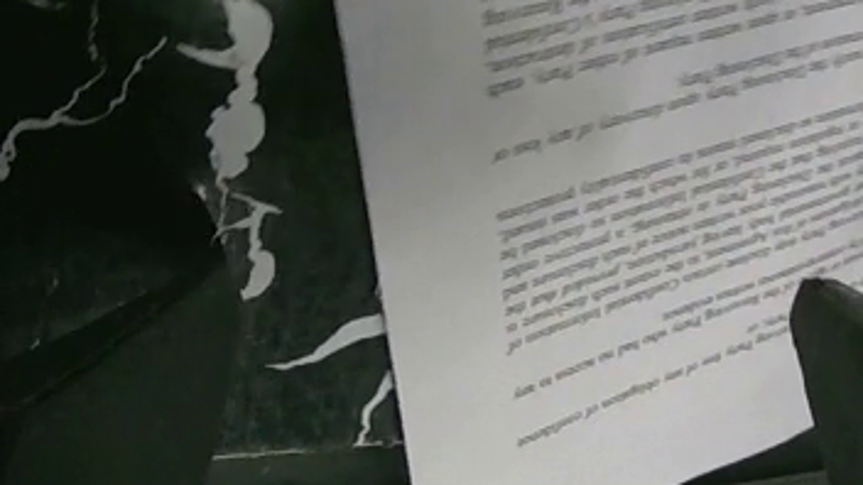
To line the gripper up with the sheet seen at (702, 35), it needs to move 3 cm right.
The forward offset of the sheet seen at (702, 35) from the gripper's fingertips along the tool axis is 6 cm.
